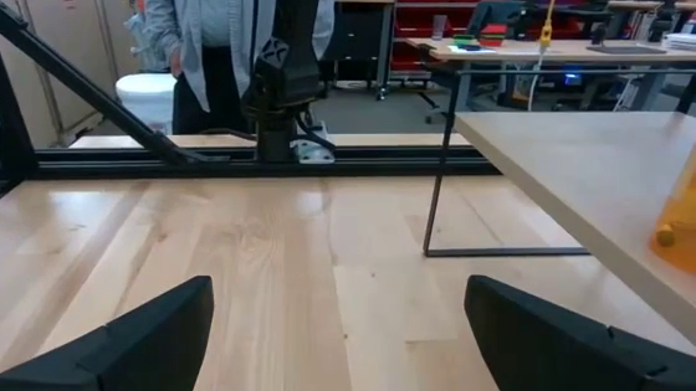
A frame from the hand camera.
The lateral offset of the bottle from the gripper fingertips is 5 inches right.
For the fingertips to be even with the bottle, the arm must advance 2 inches.
